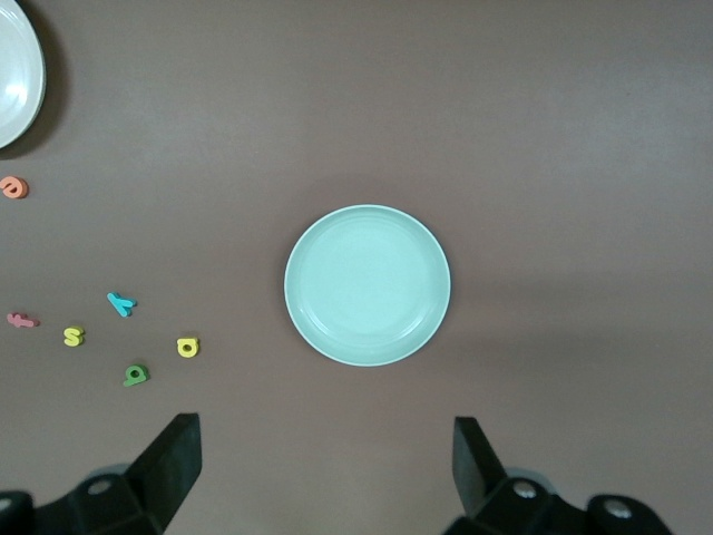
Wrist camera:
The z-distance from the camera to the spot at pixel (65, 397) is 57.2 cm.
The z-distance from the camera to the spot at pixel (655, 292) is 54.0 cm.
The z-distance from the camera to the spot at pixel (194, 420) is 14.7 cm.
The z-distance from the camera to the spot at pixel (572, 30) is 48.5 cm.
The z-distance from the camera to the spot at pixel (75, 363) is 56.3 cm.
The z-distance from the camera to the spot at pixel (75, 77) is 49.8 cm.
